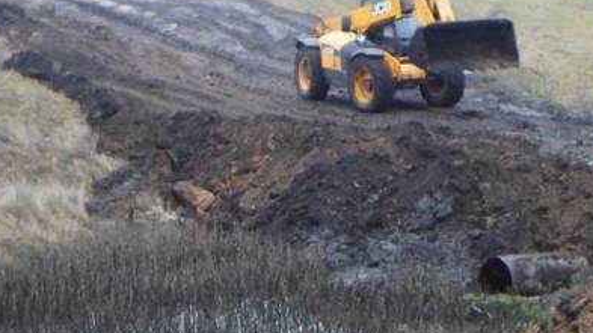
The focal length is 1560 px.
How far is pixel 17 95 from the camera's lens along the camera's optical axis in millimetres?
27402

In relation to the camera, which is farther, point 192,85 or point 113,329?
point 192,85

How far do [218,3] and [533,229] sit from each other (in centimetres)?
3152

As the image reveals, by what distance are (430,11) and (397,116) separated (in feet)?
6.34

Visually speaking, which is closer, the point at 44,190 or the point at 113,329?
the point at 113,329

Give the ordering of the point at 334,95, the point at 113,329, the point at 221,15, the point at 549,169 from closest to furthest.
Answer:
the point at 113,329 → the point at 549,169 → the point at 334,95 → the point at 221,15

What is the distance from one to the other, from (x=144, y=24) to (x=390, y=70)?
16.8 metres

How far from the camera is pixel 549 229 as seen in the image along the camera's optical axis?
734 inches

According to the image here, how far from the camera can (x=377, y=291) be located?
668 inches

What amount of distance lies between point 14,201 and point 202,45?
57.8 ft

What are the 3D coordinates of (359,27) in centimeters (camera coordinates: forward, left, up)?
(2775, -113, 248)

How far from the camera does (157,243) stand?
64.5 feet

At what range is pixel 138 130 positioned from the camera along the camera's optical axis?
26258mm

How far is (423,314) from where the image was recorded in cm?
1588

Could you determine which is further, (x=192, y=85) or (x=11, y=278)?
(x=192, y=85)

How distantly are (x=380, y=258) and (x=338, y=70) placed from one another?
949 centimetres

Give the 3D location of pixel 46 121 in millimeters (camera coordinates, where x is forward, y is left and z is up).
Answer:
(26325, 4185, 762)

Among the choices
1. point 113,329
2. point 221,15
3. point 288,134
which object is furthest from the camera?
point 221,15

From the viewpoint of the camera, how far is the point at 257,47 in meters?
39.7

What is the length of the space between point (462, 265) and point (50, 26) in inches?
847

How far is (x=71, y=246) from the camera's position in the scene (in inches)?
796

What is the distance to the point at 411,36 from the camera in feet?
88.9

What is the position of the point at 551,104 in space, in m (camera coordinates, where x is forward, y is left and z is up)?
(31.56, -5.19, 1.26)
